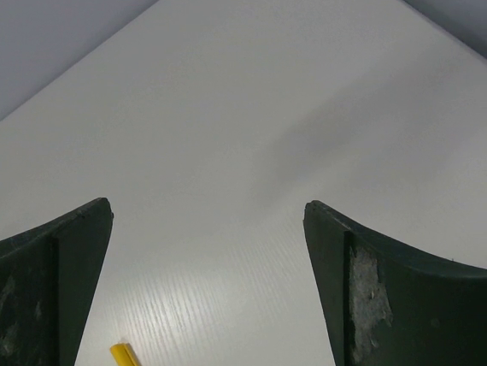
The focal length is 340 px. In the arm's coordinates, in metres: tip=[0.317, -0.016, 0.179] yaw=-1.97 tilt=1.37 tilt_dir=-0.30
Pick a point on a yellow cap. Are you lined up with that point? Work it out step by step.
Yellow cap: at (121, 351)
Going straight down, the gripper lands at: (301, 266)
Offset right in the image ≈ -0.177 m
Offset up in the image ≈ -0.069 m
Image right, in the arm's axes = (cos(yaw), sin(yaw)) = (cos(-1.97), sin(-1.97)) = (-0.389, -0.921)
Image up, in the arm's axes = (-sin(yaw), cos(yaw)) = (0.921, -0.389)
Move = offset right * image right + offset up * image up = -0.177 * (-0.389, -0.921) + (-0.069) * (0.921, -0.389) = (0.005, 0.190) m
New position = tip + move = (0.317, -0.016) + (0.005, 0.190) = (0.322, 0.174) m
Length of the move = sqrt(0.005^2 + 0.190^2) = 0.190 m
Lined up (within 0.02 m)? 0.190 >= 0.02, so no
